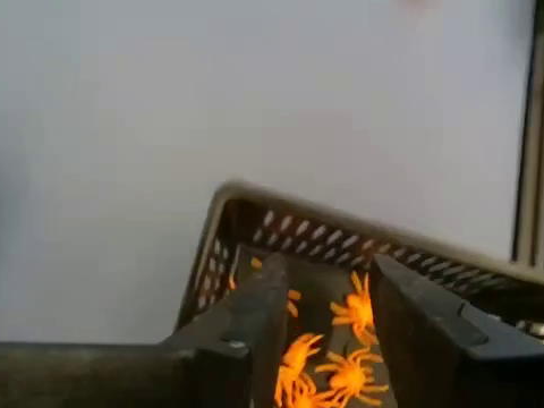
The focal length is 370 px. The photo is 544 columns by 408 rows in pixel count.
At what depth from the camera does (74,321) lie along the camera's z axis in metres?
0.160

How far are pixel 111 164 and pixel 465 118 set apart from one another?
20.3cm

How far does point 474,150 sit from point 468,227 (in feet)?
0.158

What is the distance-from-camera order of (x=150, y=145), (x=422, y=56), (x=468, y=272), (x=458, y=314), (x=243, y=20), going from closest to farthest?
(x=458, y=314) → (x=468, y=272) → (x=150, y=145) → (x=243, y=20) → (x=422, y=56)

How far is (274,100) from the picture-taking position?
7.75 inches

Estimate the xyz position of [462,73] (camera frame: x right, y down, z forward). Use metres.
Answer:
(0.120, -0.083, 0.227)

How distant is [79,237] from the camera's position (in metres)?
0.166

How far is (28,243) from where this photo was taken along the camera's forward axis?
16.1cm

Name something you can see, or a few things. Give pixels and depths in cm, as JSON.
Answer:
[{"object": "orange spiders", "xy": [339, 363], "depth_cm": 17.1}]

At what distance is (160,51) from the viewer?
18.9 centimetres

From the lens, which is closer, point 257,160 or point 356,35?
point 257,160

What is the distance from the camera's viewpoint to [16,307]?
156mm

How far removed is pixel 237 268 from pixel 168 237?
0.035m

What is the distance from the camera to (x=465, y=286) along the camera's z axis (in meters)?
0.164

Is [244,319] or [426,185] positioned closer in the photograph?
[244,319]

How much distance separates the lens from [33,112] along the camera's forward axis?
6.73 inches

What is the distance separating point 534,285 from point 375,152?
0.099 meters

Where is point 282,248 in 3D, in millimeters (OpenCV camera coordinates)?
(5, 21, 173)
